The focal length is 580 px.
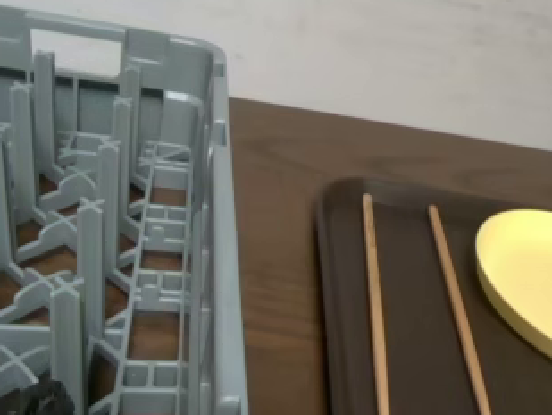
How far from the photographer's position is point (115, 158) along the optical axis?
1.081 ft

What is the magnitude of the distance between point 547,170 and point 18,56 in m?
0.503

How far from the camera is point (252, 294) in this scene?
0.359 meters

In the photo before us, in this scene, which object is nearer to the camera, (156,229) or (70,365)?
(70,365)

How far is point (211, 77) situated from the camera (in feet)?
1.280

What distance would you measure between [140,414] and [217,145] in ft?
0.432

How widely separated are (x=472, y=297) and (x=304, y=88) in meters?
0.302

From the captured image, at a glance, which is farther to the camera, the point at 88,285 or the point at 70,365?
the point at 88,285

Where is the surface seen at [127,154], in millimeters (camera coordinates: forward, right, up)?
(384, -94, 34)

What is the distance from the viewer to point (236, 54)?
1.915ft

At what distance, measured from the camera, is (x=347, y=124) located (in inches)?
23.61

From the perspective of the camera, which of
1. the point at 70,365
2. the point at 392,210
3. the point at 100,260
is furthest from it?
the point at 392,210

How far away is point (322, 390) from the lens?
1.001 ft

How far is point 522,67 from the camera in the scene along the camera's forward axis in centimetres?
59.2

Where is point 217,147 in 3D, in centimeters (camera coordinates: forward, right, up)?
(29.3, -2.8, 3.0)

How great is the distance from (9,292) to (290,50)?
364 millimetres

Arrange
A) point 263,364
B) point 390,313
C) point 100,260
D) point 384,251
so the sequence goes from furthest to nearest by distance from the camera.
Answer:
point 384,251 → point 390,313 → point 263,364 → point 100,260

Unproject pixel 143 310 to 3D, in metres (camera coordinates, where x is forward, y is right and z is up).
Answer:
(0.326, -0.071, -0.056)

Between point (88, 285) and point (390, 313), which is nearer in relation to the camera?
point (88, 285)

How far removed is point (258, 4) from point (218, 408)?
46.3cm

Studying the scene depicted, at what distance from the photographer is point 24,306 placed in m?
0.304

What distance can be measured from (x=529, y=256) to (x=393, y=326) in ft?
0.505

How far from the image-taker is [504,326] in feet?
1.210
